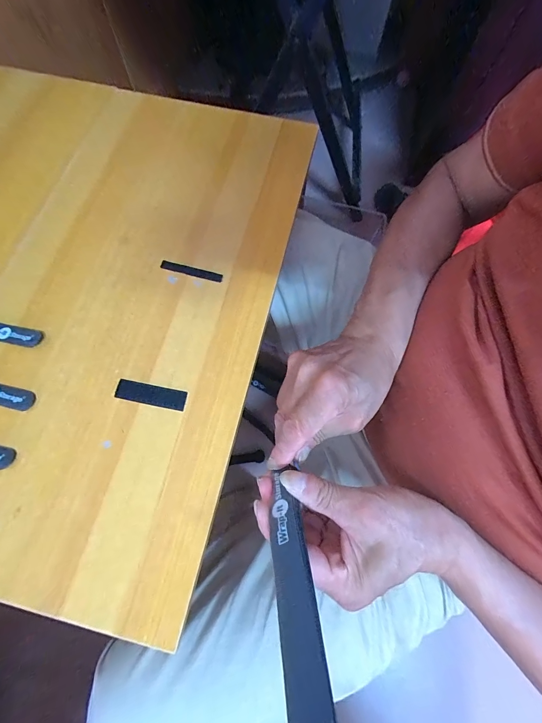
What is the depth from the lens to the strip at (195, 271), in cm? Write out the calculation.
Edge pixels: (160, 264), (222, 279)
Physical size across the line of sight: about 7.1 cm
Size in the image = sqrt((222 - 160)^2 + (279 - 264)^2) = 64 px
Focal length: about 300 px
Distance = focal length * physical size / size in the image = 300 * 7.1 / 64 = 33.3 cm
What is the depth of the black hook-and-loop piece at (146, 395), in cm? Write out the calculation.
Edge pixels: (116, 388), (185, 402)
Physical size across the line of sight: about 7.0 cm
Size in the image = sqrt((185 - 116)^2 + (402 - 388)^2) = 70 px
Distance = focal length * physical size / size in the image = 300 * 7.0 / 70 = 30.0 cm
